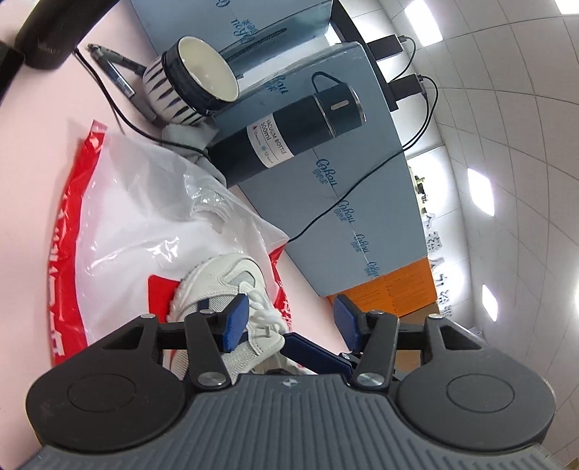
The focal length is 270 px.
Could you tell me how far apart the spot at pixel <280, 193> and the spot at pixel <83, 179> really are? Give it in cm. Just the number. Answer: 34.3
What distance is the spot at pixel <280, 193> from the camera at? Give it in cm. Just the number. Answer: 46.6
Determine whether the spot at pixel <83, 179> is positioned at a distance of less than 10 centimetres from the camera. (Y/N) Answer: N
